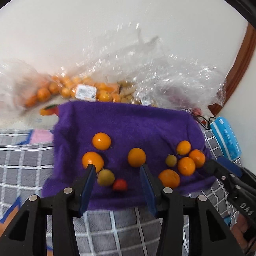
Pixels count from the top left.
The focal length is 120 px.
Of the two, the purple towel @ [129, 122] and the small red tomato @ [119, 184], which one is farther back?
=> the purple towel
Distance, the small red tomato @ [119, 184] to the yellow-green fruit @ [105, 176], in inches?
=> Around 1.0 inches.
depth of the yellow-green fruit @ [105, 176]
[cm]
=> 17.1 centimeters from the camera.
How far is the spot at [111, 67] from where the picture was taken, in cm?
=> Somewhere near 28.6 centimeters.
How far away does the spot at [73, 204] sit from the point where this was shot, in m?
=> Roughly 0.060 meters from the viewpoint.
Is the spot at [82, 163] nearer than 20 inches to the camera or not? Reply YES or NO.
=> YES
